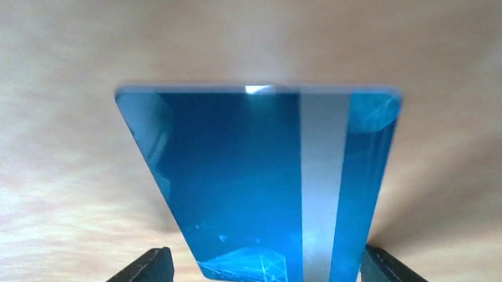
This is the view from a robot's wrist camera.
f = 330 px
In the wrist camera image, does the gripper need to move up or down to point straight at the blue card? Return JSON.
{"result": "up"}
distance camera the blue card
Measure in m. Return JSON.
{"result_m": 0.074}
